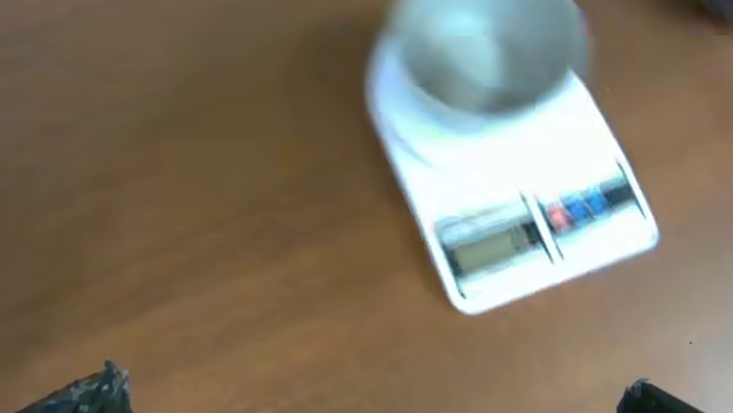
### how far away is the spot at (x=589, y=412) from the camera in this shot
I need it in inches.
Approximately 12.9 inches.

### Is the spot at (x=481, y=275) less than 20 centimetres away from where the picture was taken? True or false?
false

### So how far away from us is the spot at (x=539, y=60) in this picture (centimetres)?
35.7 centimetres.

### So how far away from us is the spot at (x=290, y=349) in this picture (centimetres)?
The depth is 34.9 centimetres.

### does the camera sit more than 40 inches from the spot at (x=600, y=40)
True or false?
false

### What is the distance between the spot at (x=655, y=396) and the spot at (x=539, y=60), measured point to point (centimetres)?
Straight line: 31.0 centimetres.

